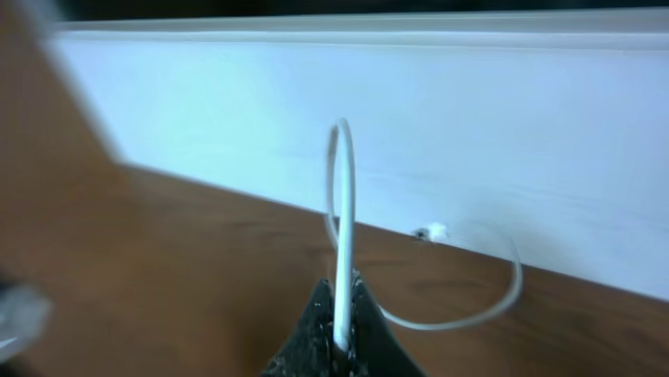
the point at column 605, row 49 depth value (centimeters) ... 36.0
closest between the point at column 47, row 56 and the point at column 644, row 324 ... point at column 644, row 324
the point at column 79, row 52 ↔ the point at column 622, row 319 distance (centimeters) ... 110.4
foreground pick, the point at column 188, row 97 vs the point at column 622, row 319 ... point at column 622, row 319
